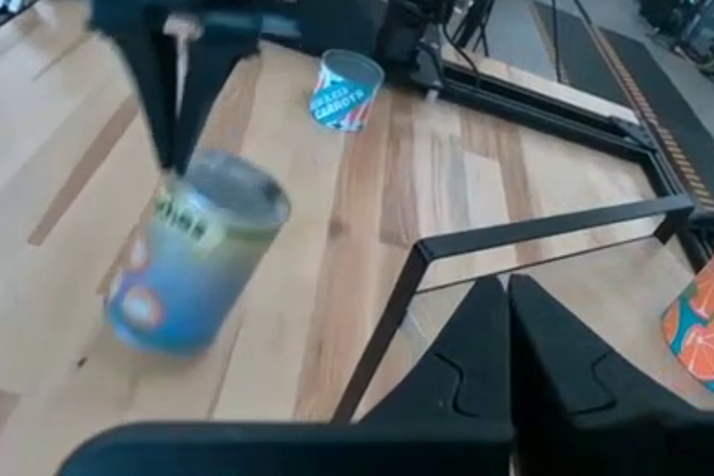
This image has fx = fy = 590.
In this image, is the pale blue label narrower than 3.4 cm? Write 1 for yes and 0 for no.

0

